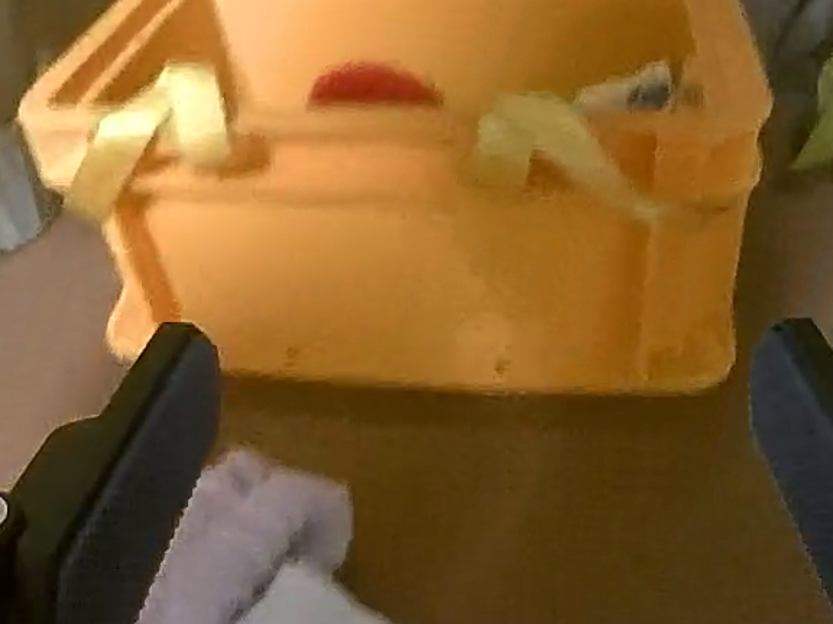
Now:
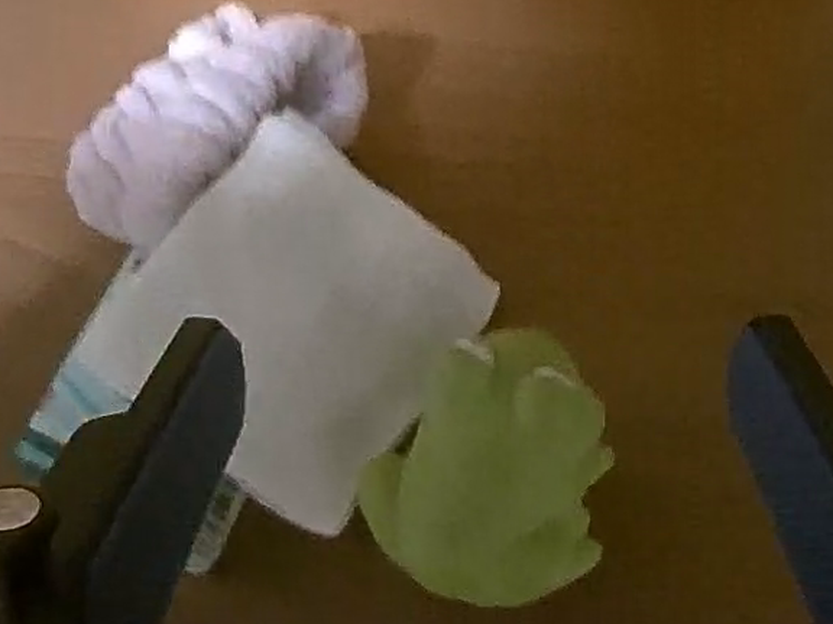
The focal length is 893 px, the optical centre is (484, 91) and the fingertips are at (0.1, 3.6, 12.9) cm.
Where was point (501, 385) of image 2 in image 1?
out of view
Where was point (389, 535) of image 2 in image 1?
out of view
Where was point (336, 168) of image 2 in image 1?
[339, 600]
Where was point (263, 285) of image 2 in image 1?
out of view
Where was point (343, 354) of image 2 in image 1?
out of view
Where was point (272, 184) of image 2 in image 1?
[292, 615]
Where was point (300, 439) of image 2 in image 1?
out of view
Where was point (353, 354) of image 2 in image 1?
out of view
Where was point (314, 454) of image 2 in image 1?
out of view
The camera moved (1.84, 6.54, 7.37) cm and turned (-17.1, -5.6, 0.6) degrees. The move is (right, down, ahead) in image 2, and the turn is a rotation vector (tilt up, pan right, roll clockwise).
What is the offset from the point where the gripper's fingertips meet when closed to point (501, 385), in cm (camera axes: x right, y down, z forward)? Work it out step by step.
Match in image 1: out of view, so can't triangulate
Estimated depth: about 17.1 cm
Right of the camera: about 0.3 cm
Down from the camera: about 5.8 cm
From the fingertips = (right, down, depth) - fingertips = (0.3, 5.8, 17.1) - (0.1, 3.6, 12.9) = (0.2, 2.2, 4.2) cm
If I closed now, would that point be between the fingertips? no
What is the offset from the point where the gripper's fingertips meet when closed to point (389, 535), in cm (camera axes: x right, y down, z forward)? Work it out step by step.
Match in image 1: out of view, so can't triangulate
Estimated depth: about 17.4 cm
Right of the camera: about -2.0 cm
Down from the camera: about 9.5 cm
From the fingertips = (right, down, depth) - fingertips = (-2.0, 9.5, 17.4) - (0.1, 3.6, 12.9) = (-2.1, 5.9, 4.5) cm
If I closed now, would that point be between the fingertips? no
